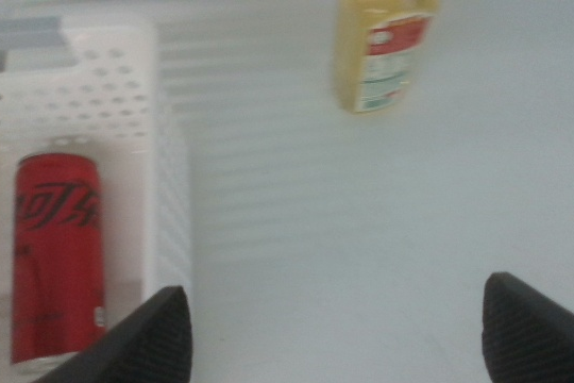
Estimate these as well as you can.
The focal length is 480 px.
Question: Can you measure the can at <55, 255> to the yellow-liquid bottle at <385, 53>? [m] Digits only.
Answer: 0.256

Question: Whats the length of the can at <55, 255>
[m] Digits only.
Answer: 0.133

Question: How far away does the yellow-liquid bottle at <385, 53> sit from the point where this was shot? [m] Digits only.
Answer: 0.344

